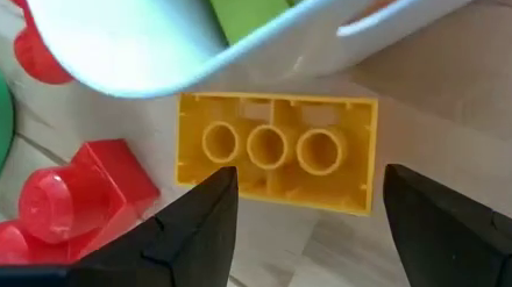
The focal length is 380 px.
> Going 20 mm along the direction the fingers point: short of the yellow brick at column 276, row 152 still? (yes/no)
No.
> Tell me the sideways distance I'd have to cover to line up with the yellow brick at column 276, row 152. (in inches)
Left by 0.5 in.
